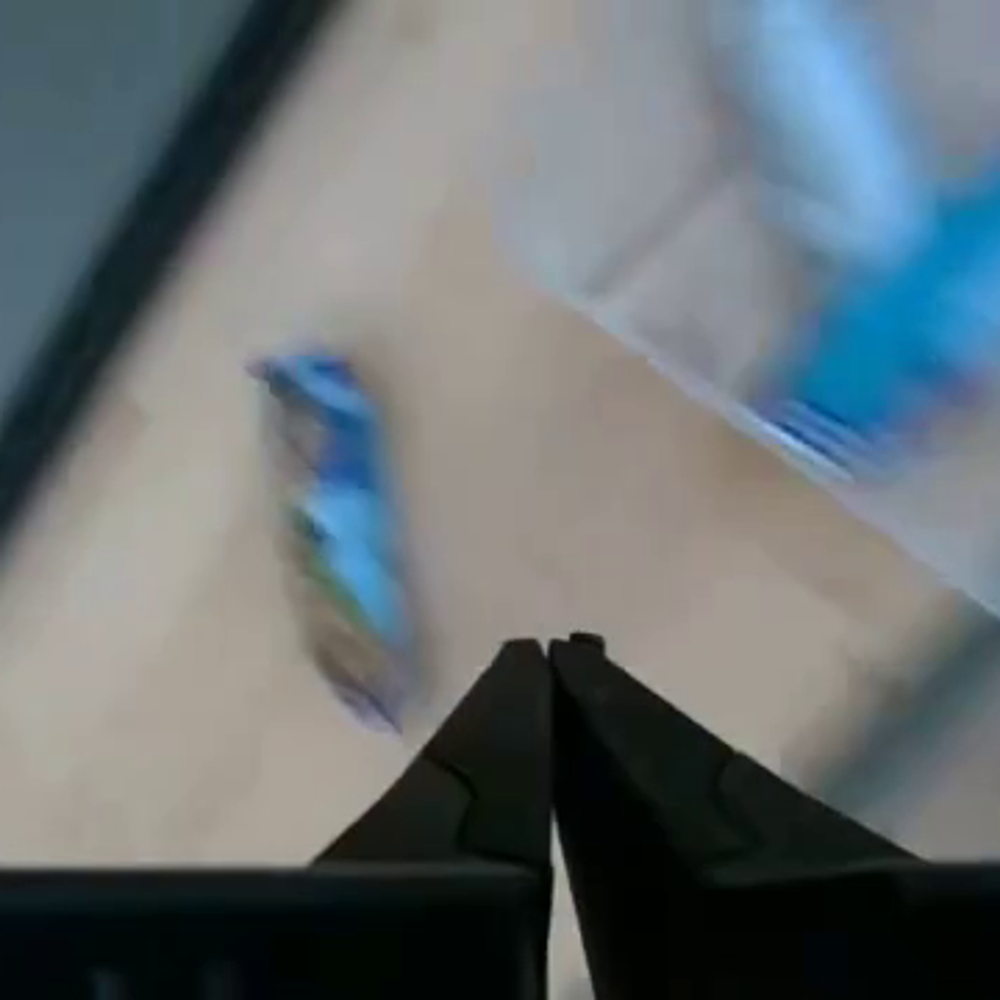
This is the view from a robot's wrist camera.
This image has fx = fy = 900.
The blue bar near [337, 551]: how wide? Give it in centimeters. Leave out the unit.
3.9
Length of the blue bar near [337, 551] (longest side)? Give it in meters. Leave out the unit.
0.133
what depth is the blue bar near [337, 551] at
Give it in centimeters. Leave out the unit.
31.1
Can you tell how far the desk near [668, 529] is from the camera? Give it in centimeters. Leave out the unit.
29.1
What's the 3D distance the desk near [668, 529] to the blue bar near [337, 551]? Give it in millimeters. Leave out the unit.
111
